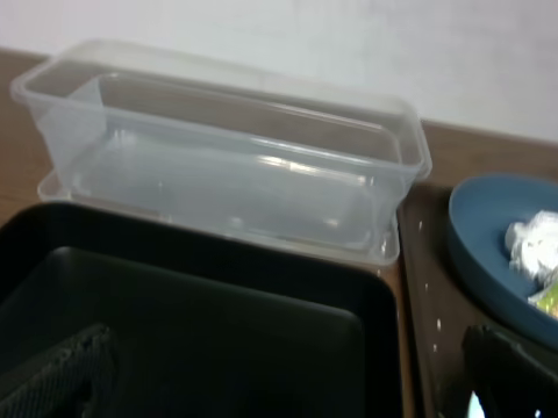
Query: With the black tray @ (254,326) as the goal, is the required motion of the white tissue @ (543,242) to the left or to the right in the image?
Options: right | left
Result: left
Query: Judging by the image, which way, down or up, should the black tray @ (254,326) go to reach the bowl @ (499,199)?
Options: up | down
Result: up
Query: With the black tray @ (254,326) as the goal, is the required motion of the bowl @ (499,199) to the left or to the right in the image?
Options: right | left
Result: left
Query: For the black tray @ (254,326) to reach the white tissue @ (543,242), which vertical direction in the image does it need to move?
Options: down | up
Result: up
